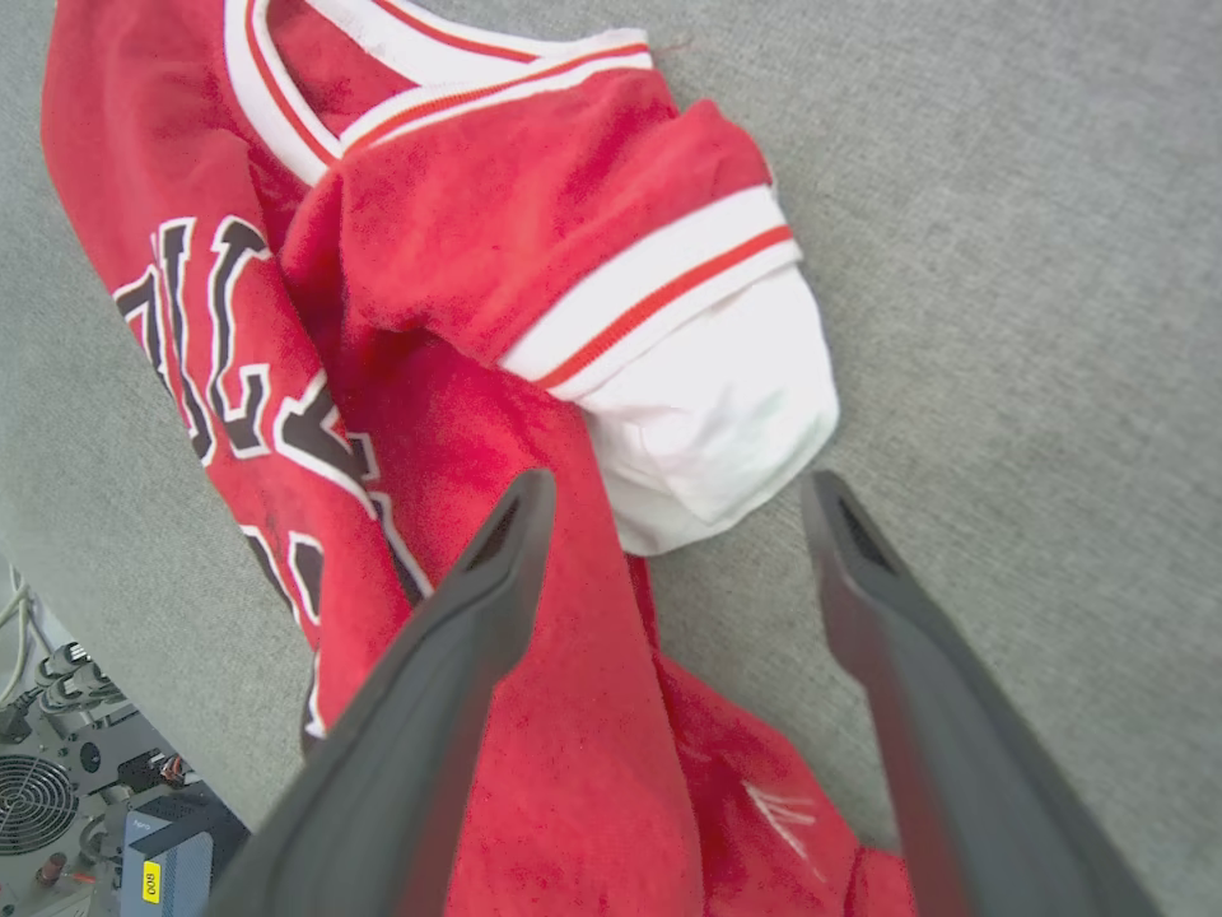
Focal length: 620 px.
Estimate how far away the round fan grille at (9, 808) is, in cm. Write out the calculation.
Real span ≈ 9.4 cm
Opposite edges: (9, 755), (9, 855)
Span in pixels = 855 − 755 = 100 px
Depth = focal length × real span ÷ span in pixels = 620 × 9.4 ÷ 100 = 58.3 cm
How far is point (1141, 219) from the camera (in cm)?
14.5
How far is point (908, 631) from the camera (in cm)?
7.5
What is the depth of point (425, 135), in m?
0.139
